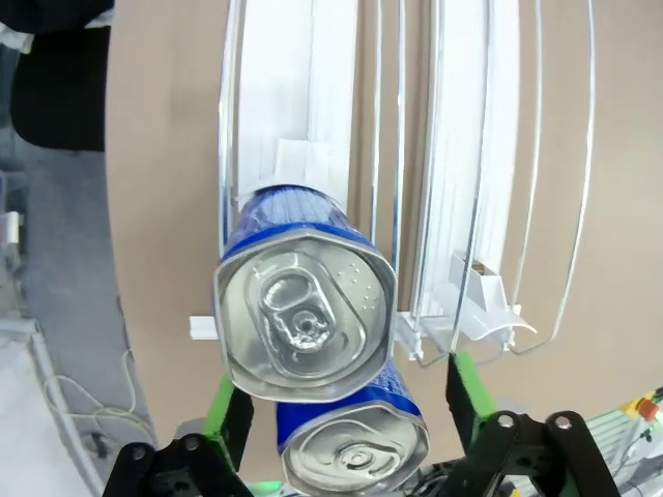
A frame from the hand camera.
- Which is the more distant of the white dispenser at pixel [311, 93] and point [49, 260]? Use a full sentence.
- As for the white dispenser at pixel [311, 93] and point [49, 260], the farther away is point [49, 260].
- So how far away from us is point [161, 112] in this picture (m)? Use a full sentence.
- From the viewpoint of this photo, point [161, 112] is 0.194 m away.
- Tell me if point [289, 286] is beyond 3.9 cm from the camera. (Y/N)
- Y
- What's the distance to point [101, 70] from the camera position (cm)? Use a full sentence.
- Looking through the camera, point [101, 70] is about 54.7 cm away.
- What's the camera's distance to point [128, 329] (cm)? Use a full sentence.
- Point [128, 329] appears at a camera distance of 23.4 cm.
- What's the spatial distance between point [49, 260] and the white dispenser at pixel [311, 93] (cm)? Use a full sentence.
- The distance from point [49, 260] to the white dispenser at pixel [311, 93] is 129.0 cm.
